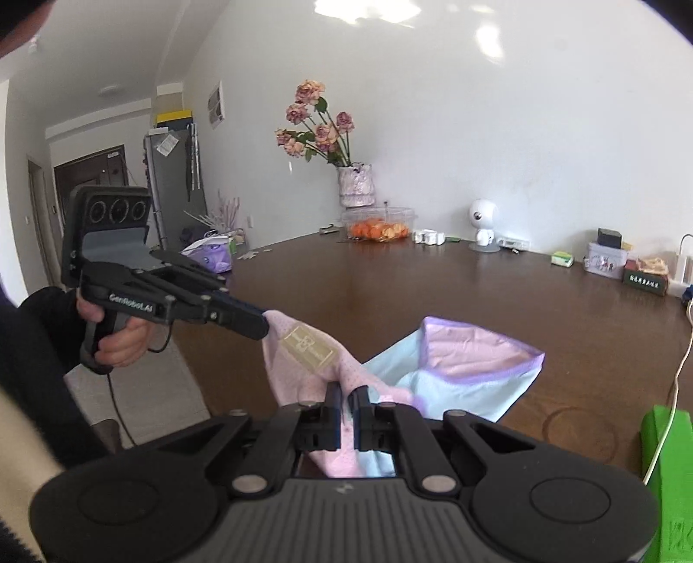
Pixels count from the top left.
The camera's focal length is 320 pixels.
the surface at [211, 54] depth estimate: 74.4 inches
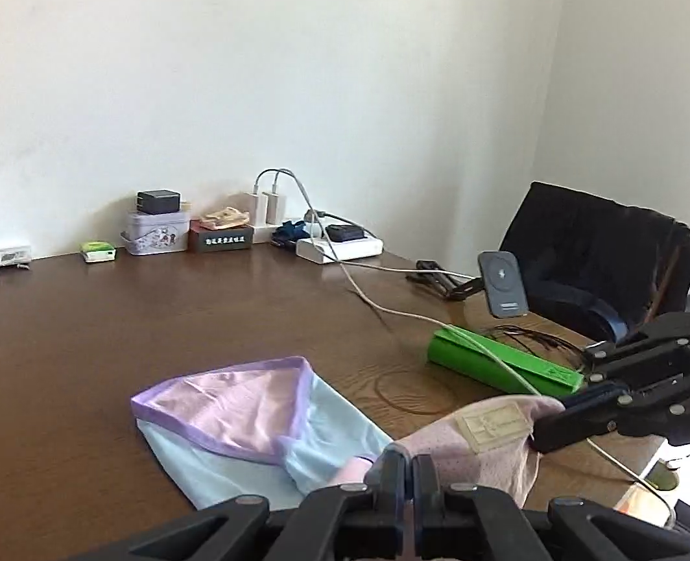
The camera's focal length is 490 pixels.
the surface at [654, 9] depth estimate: 41.4 inches
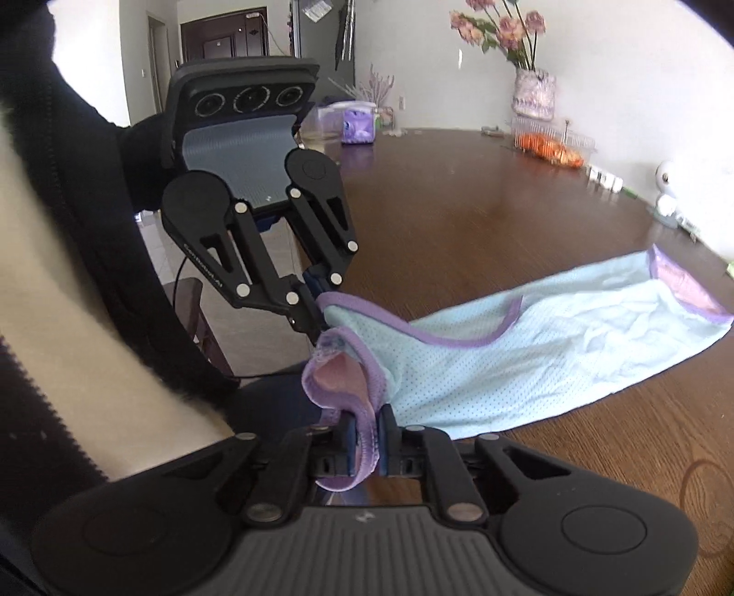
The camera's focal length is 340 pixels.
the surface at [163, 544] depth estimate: 1.6 inches
